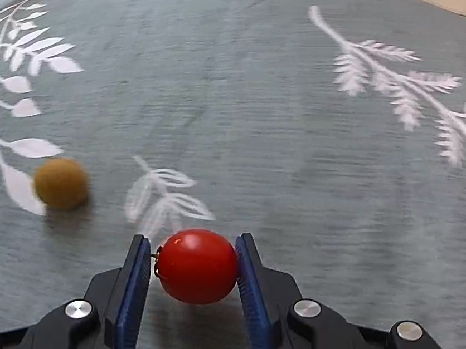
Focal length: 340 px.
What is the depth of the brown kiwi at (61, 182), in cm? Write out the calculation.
Real size ≈ 2.6 cm
Opposite edges: (61, 157), (61, 211)
Size in the image = 211 - 157 = 54 px
Distance from the camera = focal length · real size / size in the image = 340 · 2.6 / 54 = 16.4 cm
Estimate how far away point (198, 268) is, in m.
0.10
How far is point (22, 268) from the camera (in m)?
0.14
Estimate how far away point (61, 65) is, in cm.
25.4
